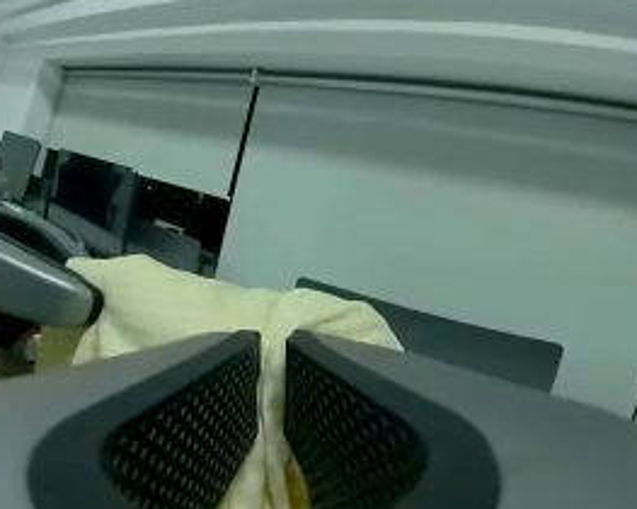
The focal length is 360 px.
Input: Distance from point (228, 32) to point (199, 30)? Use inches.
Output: ~7.1 inches
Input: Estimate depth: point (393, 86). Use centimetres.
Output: ~128.8 centimetres
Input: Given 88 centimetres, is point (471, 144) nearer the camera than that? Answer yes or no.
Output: No
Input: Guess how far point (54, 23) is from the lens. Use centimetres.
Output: ~164.6 centimetres
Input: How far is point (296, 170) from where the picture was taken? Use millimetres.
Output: ~1484 millimetres
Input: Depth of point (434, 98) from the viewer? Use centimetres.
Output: ~126.9 centimetres
